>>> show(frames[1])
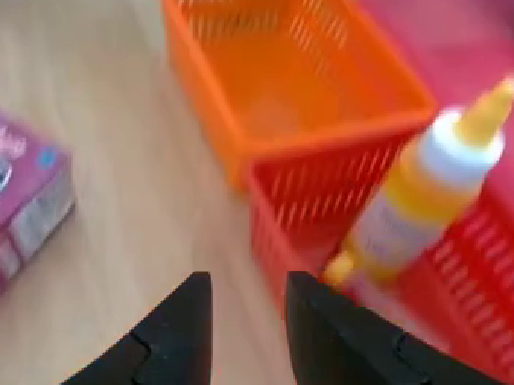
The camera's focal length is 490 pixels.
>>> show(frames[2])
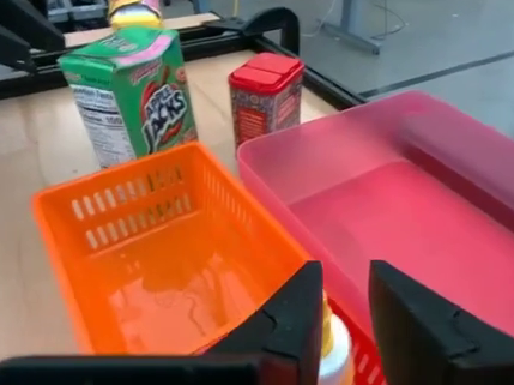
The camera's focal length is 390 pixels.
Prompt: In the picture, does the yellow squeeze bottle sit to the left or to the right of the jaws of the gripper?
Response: Left

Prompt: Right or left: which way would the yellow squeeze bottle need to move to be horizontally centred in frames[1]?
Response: Left

